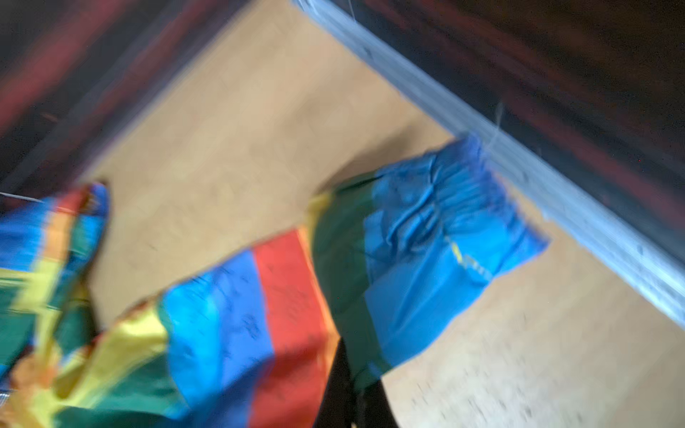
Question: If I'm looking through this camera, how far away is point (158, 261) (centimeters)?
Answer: 28.7

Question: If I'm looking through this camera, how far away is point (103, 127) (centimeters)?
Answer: 37.1

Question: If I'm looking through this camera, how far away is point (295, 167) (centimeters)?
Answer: 26.5

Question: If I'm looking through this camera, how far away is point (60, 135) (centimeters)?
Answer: 34.7

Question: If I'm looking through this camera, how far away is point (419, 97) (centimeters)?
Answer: 24.6

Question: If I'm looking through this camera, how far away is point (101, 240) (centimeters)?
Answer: 32.3

